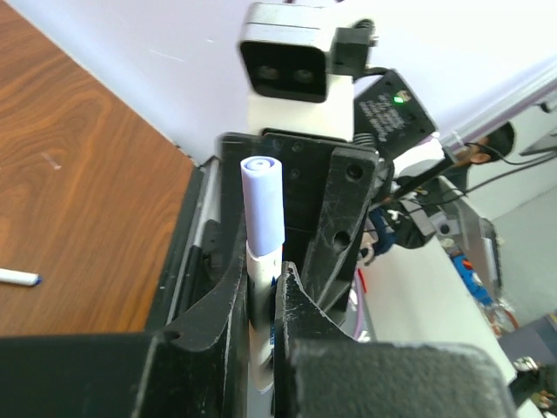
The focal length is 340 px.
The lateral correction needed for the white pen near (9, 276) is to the left.
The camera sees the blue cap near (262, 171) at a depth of 9.9 cm.
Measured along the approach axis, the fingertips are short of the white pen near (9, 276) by 7.1 cm.
